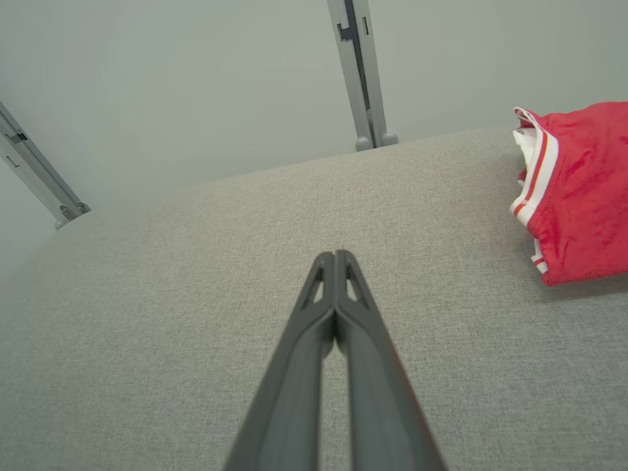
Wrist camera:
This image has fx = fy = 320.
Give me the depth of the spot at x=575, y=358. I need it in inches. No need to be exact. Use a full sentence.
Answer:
The depth of the spot at x=575, y=358 is 8 in.
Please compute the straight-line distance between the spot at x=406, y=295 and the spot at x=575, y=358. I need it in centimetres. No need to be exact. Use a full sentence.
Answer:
Going straight from the spot at x=406, y=295 to the spot at x=575, y=358 covers 11 cm.
